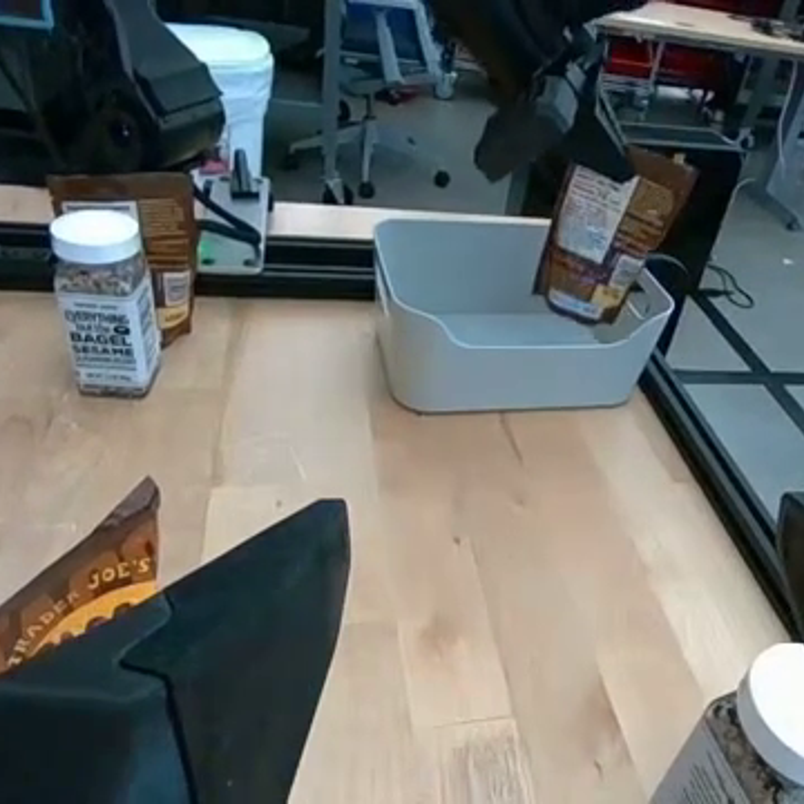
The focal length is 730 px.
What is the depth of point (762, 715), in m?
0.22
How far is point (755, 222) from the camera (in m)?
3.36
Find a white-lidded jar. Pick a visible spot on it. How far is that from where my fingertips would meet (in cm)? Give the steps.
Where the fingertips would meet: pixel (562, 527), depth ≈ 10.9 cm
White-lidded jar: pixel (101, 275), depth ≈ 40.0 cm
Ahead = object depth − fingertip depth = 40.0 − 10.9 = 29.1 cm
Right of the fingertips ≈ -22.8 cm
Down from the fingertips ≈ -9.0 cm
Distance = √(ahead² + right² + down²) = √(29.1² + (-22.8)² + (-9.0)²) = 38.0 cm
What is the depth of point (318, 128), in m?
2.95
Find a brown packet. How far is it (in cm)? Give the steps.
Position in the image: (613, 215)
Edges: (563, 314), (644, 150)
Apparent span = √((644 − 563)² + (314 − 150)²) = 183 px
Physical span ≈ 12.2 cm
Distance = focal length × physical span ÷ apparent span = 730 × 12.2 ÷ 183 = 48.7 cm
